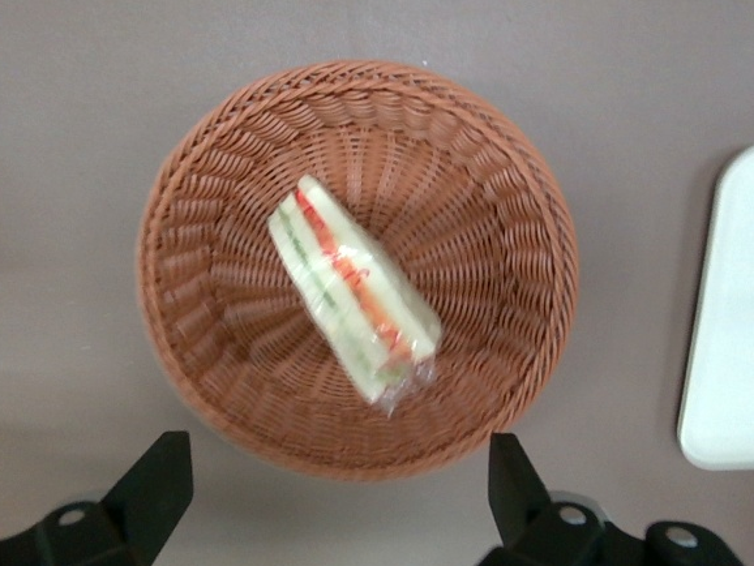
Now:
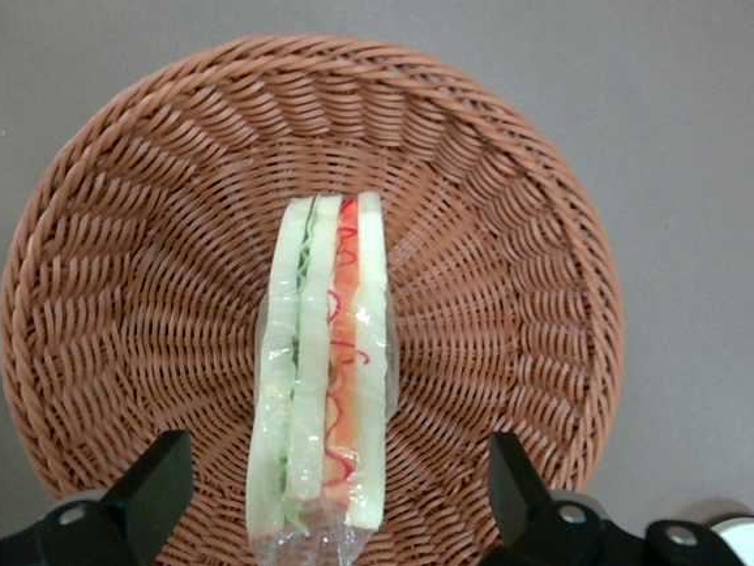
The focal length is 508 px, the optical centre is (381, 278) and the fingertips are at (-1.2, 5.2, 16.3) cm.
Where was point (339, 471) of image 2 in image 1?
[391, 340]
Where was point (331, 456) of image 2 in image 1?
[383, 337]
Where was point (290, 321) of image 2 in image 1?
[315, 285]
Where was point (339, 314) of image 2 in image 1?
[337, 260]
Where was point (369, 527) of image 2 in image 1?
[428, 353]
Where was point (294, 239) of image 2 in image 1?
[285, 240]
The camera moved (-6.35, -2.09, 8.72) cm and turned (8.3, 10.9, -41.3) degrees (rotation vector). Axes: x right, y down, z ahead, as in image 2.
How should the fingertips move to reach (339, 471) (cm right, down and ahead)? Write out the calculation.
Match in image 1: (391, 340)
Lens distortion: small
With the camera's turn undone = (391, 340) rotated by (-8.3, -10.9, 41.3) degrees = (228, 369)
Parallax in x = 228 − 339 = -111 px
Pixels from centre = 228 − 381 = -153 px
Depth = (focal length × move right − pixels from centre × move ahead) / parallax = (508 × (-6.35) − (-153) × 8.72) / (-111) = (-3225.8 − (-1334.16)) / (-111) = -1891.64 / (-111) = 17.0 cm
Right of the camera = (x − centre x) × depth / focal length = (339 − 381) × 17.0 / 508 = -1.4 cm
Down from the camera = (y − centre y) × depth / focal length = (471 − 278) × 17.0 / 508 = 6.5 cm
Offset = (right, down, depth) − fingertips = (-1.4, 6.5, 17.0) − (-1.2, 5.2, 16.3) = (-0.2, 1.3, 0.7) cm
Would closing now pinch that exact spot? maybe
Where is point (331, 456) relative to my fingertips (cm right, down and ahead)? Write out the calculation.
Match in image 1: (383, 337)
Lens distortion: small
With the camera's turn undone = (383, 337) rotated by (-8.3, -10.9, 41.3) degrees = (224, 361)
Parallax in x = 224 − 331 = -107 px
Pixels from centre = 224 − 381 = -157 px
Depth = (focal length × move right − pixels from centre × move ahead) / parallax = (508 × (-6.35) − (-157) × 8.72) / (-107) = (-3225.8 − (-1369.04)) / (-107) = -1856.76 / (-107) = 17.4 cm
Right of the camera = (x − centre x) × depth / focal length = (331 − 381) × 17.4 / 508 = -1.7 cm
Down from the camera = (y − centre y) × depth / focal length = (456 − 278) × 17.4 / 508 = 6.1 cm
Offset = (right, down, depth) − fingertips = (-1.7, 6.1, 17.4) − (-1.2, 5.2, 16.3) = (-0.5, 0.9, 1.1) cm
Would closing now pinch that exact spot? maybe
